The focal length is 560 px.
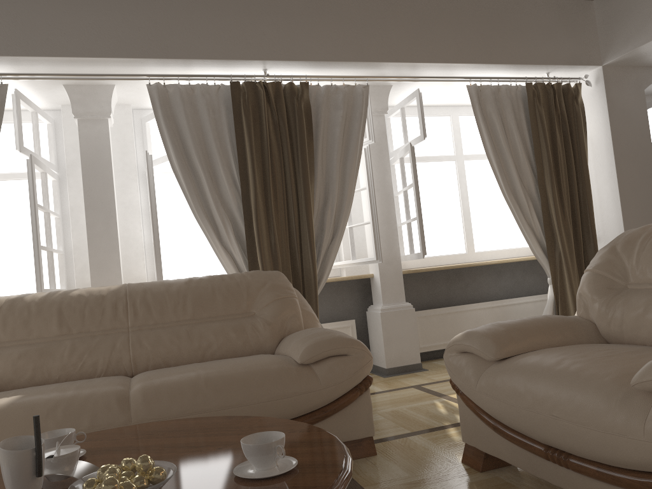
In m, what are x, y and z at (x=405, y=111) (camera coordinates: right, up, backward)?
(0.74, 1.23, -5.20)

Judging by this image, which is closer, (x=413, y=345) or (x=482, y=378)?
(x=482, y=378)

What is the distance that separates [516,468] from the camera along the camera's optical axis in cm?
220

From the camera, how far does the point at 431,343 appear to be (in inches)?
191

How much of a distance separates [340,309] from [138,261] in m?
1.66

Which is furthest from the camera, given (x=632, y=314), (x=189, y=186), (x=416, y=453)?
(x=189, y=186)

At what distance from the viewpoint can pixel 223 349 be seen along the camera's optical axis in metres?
2.87

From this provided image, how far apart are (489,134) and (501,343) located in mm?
2718

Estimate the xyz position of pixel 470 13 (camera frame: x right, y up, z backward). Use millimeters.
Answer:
(1098, 1758, -4300)

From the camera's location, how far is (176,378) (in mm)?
2371

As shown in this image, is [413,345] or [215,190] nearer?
[215,190]

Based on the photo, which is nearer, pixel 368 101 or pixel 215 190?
pixel 215 190

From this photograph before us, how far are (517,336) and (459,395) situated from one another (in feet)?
1.17

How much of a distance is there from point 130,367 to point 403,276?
2752 mm

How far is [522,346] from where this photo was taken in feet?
6.95

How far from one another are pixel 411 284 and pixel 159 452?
11.9ft

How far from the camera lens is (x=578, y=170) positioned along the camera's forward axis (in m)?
4.62

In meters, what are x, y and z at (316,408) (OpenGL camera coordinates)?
(-0.04, -0.72, -2.47)

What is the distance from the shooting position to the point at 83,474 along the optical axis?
1350mm

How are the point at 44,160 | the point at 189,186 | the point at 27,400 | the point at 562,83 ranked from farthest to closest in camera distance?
1. the point at 562,83
2. the point at 44,160
3. the point at 189,186
4. the point at 27,400

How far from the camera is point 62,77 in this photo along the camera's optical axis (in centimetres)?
355

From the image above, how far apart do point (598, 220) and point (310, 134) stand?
8.67ft

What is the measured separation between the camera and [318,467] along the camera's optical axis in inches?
50.9
